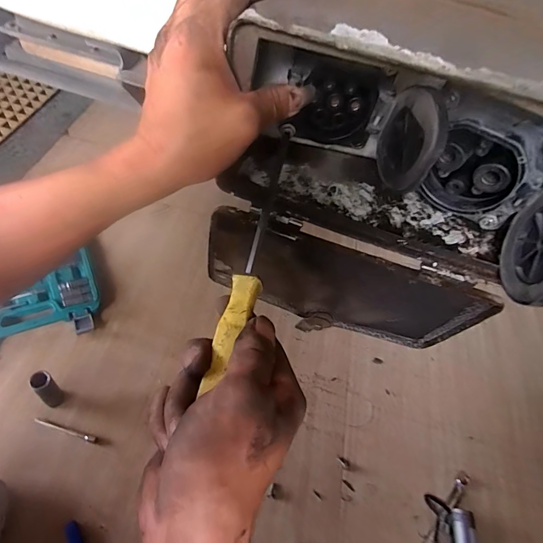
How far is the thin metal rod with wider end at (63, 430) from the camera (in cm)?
56.6
